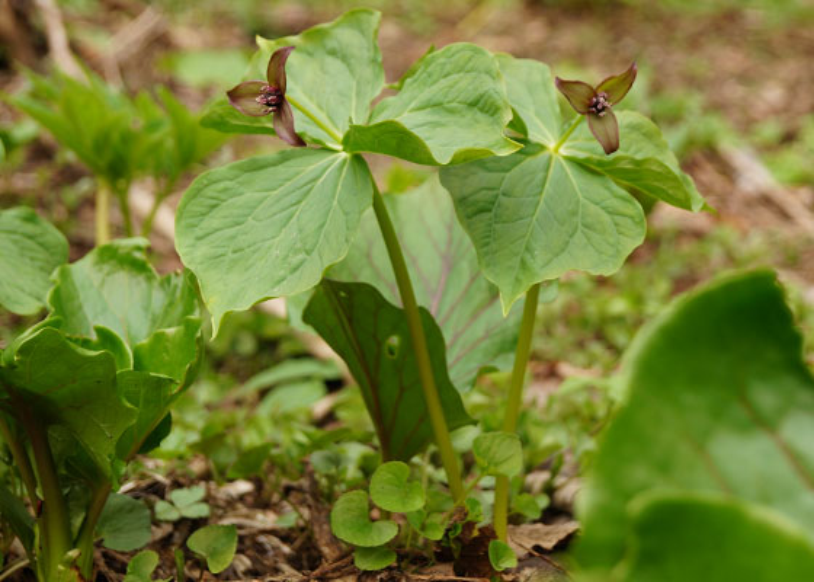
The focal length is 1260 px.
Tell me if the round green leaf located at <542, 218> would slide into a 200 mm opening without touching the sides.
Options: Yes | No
Yes
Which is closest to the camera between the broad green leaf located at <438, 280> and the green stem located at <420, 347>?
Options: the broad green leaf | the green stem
the green stem
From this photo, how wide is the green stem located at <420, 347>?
7 mm
